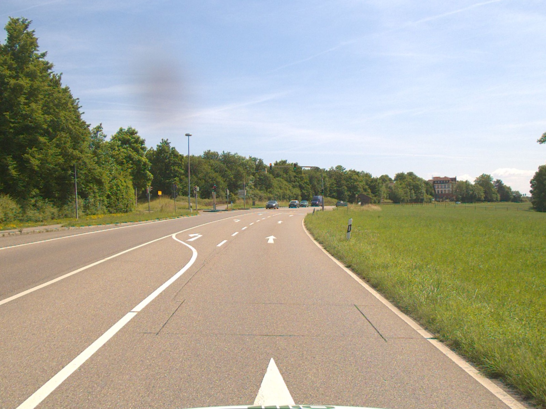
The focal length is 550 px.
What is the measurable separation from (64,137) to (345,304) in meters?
33.6

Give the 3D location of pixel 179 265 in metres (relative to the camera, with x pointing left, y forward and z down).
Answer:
(2.25, 13.24, 1.41)

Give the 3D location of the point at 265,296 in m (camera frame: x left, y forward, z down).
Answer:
(0.13, 9.23, 1.46)

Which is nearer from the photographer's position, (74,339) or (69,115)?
(74,339)

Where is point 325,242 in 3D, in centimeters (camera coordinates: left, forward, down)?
(-199, 2101, 138)

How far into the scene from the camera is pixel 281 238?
24.5 metres

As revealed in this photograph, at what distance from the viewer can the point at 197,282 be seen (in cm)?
1063

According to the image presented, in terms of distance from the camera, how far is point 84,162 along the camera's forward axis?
4216cm

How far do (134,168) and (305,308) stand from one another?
188 ft

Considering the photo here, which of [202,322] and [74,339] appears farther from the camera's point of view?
[202,322]

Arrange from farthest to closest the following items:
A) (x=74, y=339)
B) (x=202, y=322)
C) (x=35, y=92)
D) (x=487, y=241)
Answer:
(x=35, y=92), (x=487, y=241), (x=202, y=322), (x=74, y=339)

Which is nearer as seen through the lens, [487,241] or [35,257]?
[35,257]

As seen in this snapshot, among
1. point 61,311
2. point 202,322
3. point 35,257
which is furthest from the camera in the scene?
point 35,257

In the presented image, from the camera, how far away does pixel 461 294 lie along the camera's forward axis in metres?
8.68

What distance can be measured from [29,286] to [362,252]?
8.43 metres

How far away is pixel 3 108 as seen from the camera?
3383 cm

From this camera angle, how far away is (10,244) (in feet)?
61.8

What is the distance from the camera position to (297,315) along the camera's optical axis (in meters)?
7.61

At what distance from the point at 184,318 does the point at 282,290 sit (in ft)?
9.20

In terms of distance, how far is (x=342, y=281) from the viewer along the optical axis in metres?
11.1

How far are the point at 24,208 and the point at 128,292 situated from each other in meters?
28.3

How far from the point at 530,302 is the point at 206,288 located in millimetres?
5353

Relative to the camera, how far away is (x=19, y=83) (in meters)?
35.6
